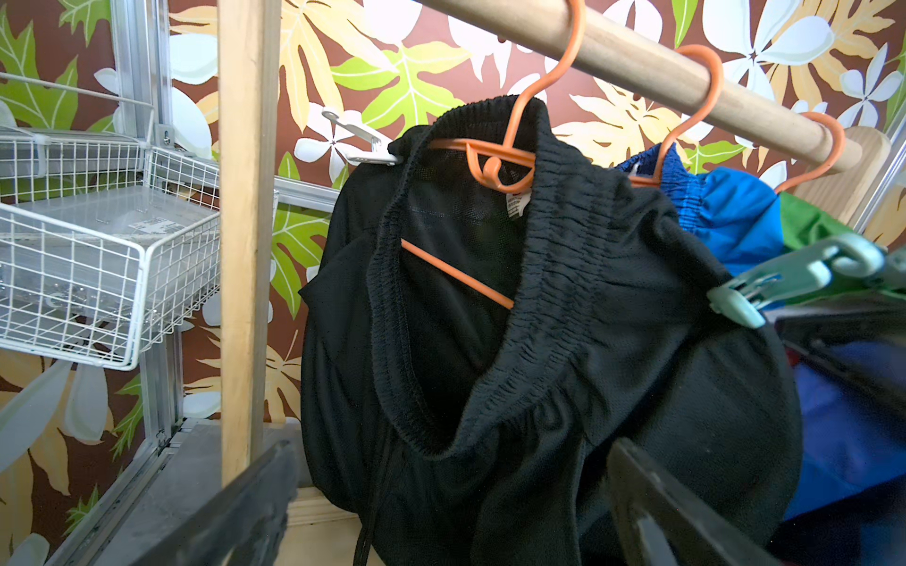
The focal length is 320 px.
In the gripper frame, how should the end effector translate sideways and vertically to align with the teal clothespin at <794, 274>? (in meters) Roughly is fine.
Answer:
right 0.13, up 0.04
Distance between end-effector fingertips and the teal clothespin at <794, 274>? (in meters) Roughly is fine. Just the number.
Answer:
0.14
